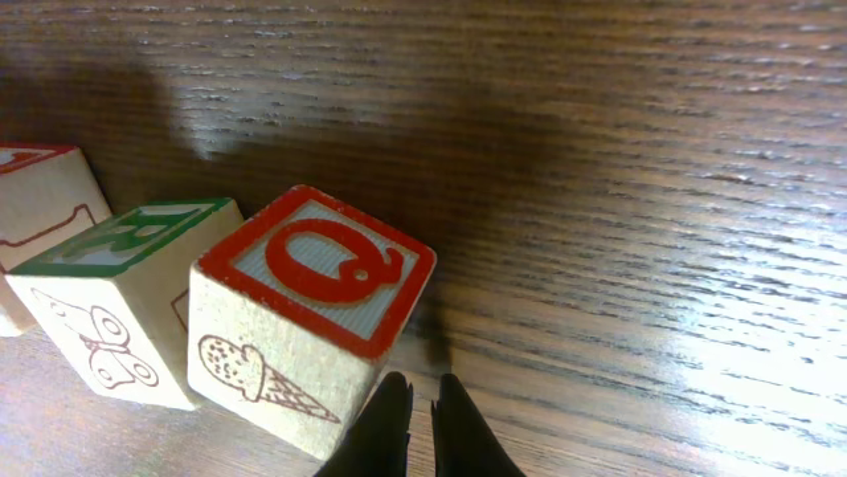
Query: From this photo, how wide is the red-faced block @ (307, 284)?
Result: My estimate is 3.0 cm.
